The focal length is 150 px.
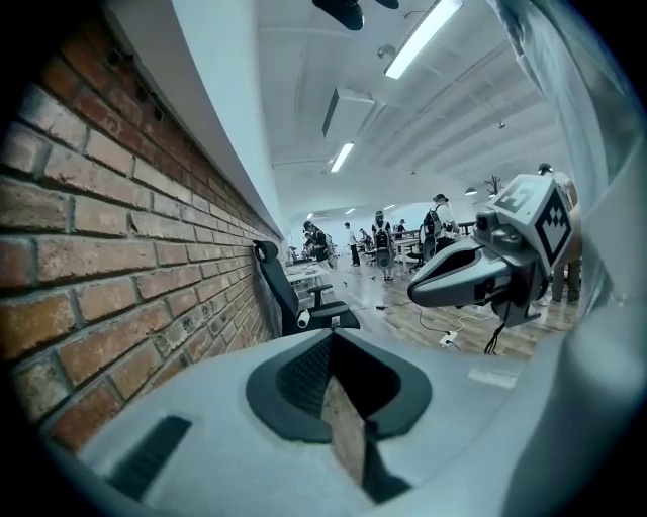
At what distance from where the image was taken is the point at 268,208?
1349 millimetres

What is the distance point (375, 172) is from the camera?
4129 millimetres

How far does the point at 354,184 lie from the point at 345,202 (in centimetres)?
59.8

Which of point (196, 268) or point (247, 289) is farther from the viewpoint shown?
point (247, 289)

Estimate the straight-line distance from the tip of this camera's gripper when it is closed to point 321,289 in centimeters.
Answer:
138.6

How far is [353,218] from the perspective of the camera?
497.4 cm

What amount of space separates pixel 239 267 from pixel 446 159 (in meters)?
5.874

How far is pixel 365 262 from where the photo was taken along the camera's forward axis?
5.158 meters

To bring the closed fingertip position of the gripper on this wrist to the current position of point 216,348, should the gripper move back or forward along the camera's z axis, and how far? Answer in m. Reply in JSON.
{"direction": "forward", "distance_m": 0.249}

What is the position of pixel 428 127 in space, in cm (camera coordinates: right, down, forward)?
(224.1, -280.2, 240.3)

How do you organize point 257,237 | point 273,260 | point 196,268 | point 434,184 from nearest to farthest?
point 196,268 < point 273,260 < point 257,237 < point 434,184

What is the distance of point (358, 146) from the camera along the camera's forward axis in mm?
3097

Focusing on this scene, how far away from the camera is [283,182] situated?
3733 millimetres

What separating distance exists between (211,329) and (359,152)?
4209mm

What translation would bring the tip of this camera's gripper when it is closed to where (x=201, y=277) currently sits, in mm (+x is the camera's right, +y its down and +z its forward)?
(-391, 17, 281)

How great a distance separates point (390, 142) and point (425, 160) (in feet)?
5.291

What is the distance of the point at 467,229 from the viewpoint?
2.500 meters

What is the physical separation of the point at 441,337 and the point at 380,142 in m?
3.874

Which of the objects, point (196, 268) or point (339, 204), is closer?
point (196, 268)

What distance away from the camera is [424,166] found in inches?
158.01

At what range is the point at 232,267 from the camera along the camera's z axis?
25.54 inches

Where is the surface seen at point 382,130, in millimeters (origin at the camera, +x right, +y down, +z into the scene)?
(1173, -2590, 2567)

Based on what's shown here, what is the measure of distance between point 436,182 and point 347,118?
14.319 ft

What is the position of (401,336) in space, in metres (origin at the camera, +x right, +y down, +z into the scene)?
(0.761, 0.835, 1.341)

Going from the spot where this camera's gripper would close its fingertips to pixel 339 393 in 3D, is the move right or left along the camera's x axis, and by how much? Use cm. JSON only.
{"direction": "right", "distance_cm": 8.2}

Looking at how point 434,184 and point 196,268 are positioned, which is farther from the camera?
point 434,184

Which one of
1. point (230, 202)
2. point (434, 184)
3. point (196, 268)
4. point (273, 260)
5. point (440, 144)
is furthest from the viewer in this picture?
point (434, 184)
